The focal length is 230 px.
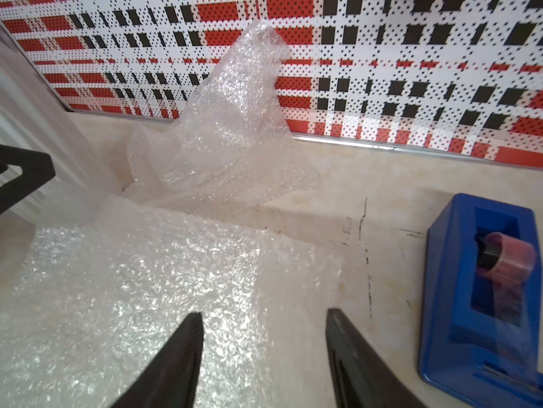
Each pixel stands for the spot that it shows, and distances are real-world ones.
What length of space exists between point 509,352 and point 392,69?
1.087 ft

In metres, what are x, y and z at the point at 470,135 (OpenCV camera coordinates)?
(0.311, -0.100, 0.369)

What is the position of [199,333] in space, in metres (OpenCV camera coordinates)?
(-0.027, 0.046, 0.086)

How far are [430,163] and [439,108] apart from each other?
0.082 meters

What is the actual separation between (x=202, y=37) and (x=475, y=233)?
0.449 meters

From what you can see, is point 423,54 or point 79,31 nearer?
point 423,54

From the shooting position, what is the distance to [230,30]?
0.361 meters

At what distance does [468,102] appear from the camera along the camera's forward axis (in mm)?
342

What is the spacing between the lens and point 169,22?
0.374m

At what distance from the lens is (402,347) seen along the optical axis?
0.216 meters

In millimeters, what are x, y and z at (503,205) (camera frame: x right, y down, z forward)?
(211, 1, 217)

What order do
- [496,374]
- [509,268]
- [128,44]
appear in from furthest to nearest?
1. [128,44]
2. [509,268]
3. [496,374]

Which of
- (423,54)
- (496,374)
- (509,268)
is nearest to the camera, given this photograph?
(496,374)

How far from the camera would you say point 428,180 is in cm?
33.6

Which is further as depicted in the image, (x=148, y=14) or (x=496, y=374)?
(x=148, y=14)

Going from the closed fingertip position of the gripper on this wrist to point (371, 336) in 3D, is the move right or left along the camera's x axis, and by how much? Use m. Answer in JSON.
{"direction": "right", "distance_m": 0.098}

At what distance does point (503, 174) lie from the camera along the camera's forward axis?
1.089 feet

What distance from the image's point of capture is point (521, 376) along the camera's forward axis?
14.6 centimetres

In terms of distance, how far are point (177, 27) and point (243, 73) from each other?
14.6cm

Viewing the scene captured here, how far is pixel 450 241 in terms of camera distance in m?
0.219

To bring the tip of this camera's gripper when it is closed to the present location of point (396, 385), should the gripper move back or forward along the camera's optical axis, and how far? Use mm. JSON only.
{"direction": "back", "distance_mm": 33}

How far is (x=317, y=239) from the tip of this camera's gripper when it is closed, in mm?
204

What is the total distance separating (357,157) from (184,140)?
29.0cm

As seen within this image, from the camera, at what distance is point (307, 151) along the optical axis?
1.285 feet

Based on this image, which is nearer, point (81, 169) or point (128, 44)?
point (81, 169)

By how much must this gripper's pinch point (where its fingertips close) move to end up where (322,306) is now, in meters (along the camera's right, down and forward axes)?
(0.056, 0.050, 0.144)

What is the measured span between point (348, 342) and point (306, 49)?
384 mm
